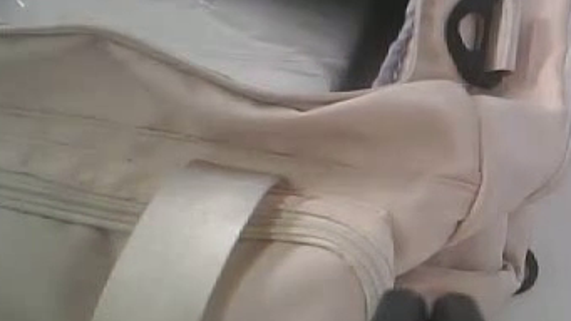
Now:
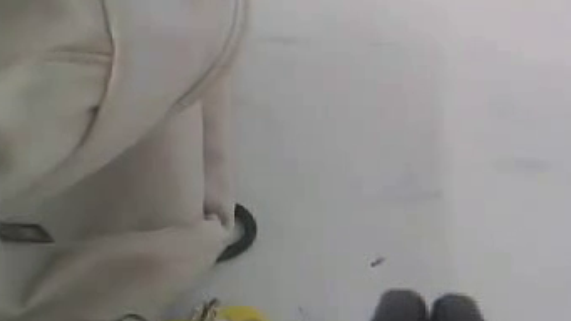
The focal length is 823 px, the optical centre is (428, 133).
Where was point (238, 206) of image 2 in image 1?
[529, 252]
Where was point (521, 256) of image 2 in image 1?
out of view
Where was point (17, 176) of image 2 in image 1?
[407, 261]
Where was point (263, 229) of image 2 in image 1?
[544, 274]
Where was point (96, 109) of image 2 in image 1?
[461, 221]
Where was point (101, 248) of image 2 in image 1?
[430, 281]
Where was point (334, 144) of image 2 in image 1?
out of view
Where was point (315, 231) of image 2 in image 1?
out of view
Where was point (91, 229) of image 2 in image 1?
[424, 263]
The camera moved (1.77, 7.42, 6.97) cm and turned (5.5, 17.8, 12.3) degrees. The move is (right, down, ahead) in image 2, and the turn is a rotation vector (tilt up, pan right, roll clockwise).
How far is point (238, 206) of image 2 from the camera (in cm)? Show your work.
Same point in image 1: (529, 252)
Lens distortion: small
With the camera's turn undone = (529, 252) rotated by (-5.5, -17.8, -12.3) degrees = (305, 338)
Shift in y = 338 - 206 = 132 px
Pixels from centre = 338 - 133 = 205 px
Depth = (focal length * move down - pixels from centre * move ahead) / shift = (823 * 7.42 - 205 * 6.97) / 132 = (6106.66 - 1428.85) / 132 = 4677.81 / 132 = 35.4 cm
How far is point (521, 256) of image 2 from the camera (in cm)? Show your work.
Same point in image 1: out of view, so can't triangulate
Depth ≈ 36.4 cm
